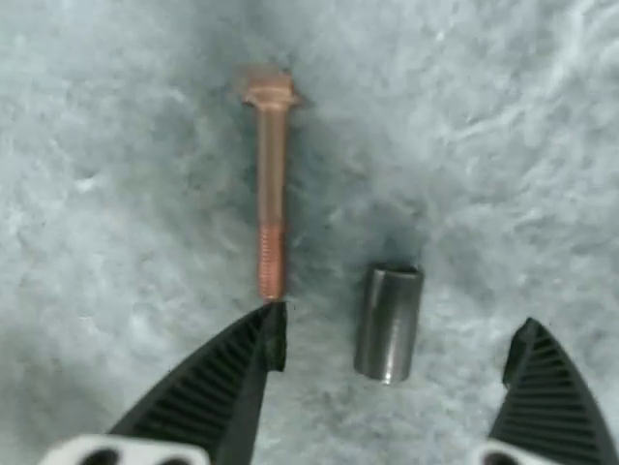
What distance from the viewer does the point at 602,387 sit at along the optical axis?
127 mm

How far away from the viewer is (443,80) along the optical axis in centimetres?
12.9

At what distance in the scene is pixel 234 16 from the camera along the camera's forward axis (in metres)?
0.14

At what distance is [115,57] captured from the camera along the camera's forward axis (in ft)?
0.49

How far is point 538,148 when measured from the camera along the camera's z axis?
0.410 feet

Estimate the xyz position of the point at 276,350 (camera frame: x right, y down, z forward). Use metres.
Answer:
(-0.011, 0.030, 0.112)

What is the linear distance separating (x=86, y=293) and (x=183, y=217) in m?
0.05

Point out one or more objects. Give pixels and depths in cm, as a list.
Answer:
- bolt (269, 194): 13.7 cm
- short grey sleeve (389, 323): 12.7 cm

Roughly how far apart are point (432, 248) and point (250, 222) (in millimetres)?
60

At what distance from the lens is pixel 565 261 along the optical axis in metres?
0.13

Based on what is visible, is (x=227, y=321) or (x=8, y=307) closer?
(x=227, y=321)

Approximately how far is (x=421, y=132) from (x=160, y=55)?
0.09 m

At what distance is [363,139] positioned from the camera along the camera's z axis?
136 millimetres

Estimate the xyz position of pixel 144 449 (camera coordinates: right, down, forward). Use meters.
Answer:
(-0.028, 0.035, 0.071)

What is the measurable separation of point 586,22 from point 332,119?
0.246ft

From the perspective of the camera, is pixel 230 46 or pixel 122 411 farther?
pixel 122 411

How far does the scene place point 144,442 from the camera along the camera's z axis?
7.3 centimetres

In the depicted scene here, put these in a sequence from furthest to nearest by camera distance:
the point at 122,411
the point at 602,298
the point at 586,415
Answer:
the point at 122,411, the point at 602,298, the point at 586,415
